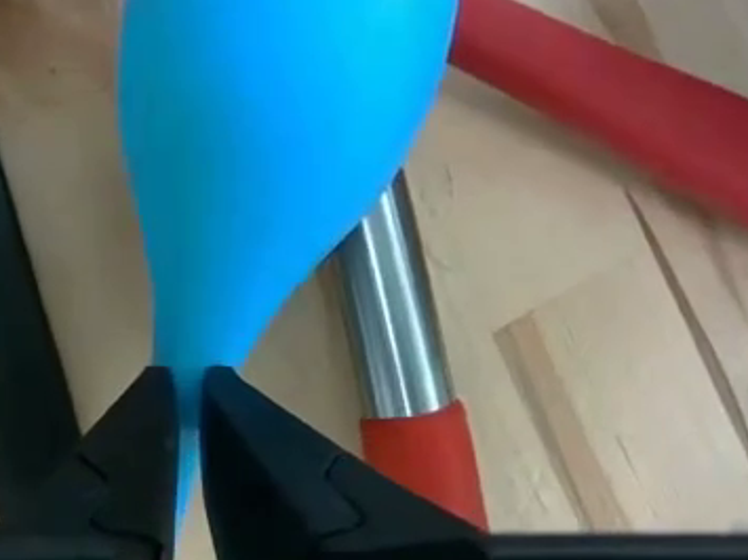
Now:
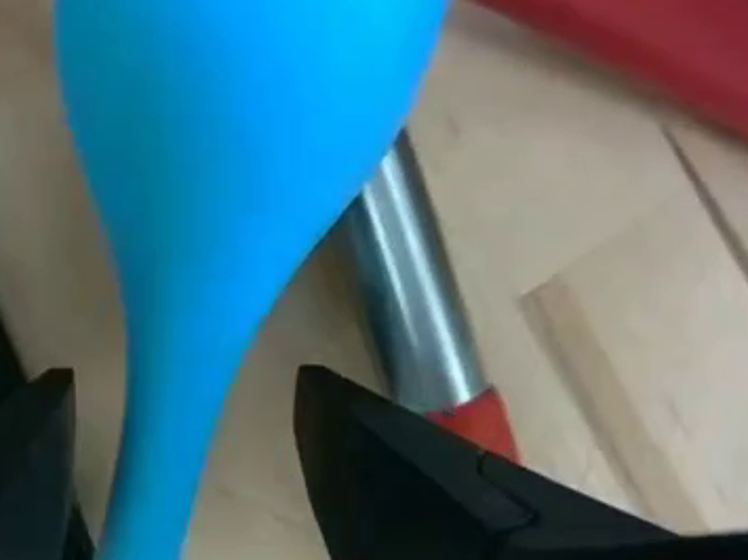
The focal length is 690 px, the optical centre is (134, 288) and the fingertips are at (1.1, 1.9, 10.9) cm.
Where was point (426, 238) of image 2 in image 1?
[413, 270]
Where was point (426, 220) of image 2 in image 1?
[415, 254]
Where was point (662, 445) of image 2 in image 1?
[606, 467]
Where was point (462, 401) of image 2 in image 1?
[432, 409]
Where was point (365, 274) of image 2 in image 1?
[358, 296]
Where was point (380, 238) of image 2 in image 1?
[374, 266]
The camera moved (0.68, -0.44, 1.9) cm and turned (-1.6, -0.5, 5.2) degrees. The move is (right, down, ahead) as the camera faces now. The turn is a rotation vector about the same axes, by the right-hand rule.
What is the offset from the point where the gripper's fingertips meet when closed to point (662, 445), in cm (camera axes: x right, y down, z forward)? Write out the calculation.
Same point in image 1: (606, 467)
Lens distortion: small
Without the rotation = (606, 467) rotated by (1.6, 0.5, -5.2) degrees = (625, 404)
Disparity in y = 404 − 445 = -41 px
Pixels from centre = 404 − 288 = 116 px
Depth = (focal length × move down − pixels from centre × move ahead) / disparity = (690 × (-0.44) − 116 × 1.9) / (-41) = (-303.6 − 220.4) / (-41) = -524 / (-41) = 12.8 cm
Right of the camera ≈ 10.0 cm
Down from the camera ≈ 2.9 cm
From the fingertips = (right, down, depth) − fingertips = (10.0, 2.9, 12.8) − (1.1, 1.9, 10.9) = (8.9, 1.0, 1.9) cm
Between the fingers? no
